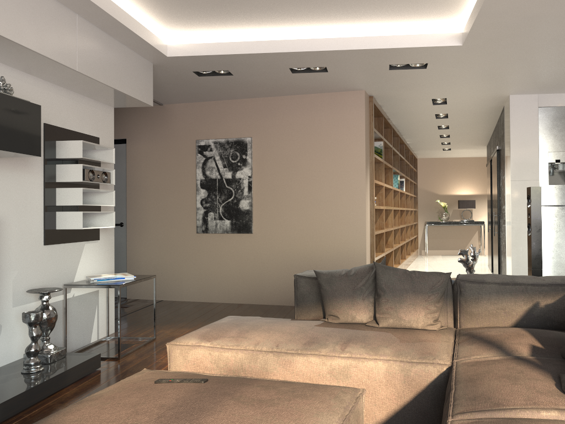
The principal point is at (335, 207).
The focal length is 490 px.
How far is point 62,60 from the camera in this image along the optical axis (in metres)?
3.23

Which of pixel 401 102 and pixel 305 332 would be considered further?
pixel 401 102

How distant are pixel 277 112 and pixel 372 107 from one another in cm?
115

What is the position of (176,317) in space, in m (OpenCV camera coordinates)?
(-1.69, 1.17, 5.14)

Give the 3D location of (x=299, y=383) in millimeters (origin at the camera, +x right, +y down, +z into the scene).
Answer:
(-148, 723, 1986)

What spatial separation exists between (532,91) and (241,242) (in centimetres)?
390

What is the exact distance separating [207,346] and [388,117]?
5.16m

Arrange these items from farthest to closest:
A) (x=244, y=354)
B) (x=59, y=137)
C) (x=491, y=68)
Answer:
(x=491, y=68)
(x=59, y=137)
(x=244, y=354)

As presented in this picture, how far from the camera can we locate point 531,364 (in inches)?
80.9

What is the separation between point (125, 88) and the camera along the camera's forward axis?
4022 millimetres

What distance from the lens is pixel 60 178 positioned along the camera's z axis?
3.70 m

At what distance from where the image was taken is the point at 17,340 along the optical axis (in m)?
3.32

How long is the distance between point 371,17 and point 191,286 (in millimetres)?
3932

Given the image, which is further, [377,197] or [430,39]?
[377,197]

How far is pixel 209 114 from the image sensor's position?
19.9 ft

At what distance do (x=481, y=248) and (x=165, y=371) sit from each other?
11.1 meters

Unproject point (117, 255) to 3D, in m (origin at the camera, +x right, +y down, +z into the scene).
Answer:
(-2.89, 0.64, 6.42)

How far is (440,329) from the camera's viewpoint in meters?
2.86

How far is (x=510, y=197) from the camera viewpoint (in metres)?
5.84

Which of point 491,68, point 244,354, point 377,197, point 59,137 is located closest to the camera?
point 244,354

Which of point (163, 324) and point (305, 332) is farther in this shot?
point (163, 324)

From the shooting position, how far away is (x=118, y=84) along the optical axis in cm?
392

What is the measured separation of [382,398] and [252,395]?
32.6 inches
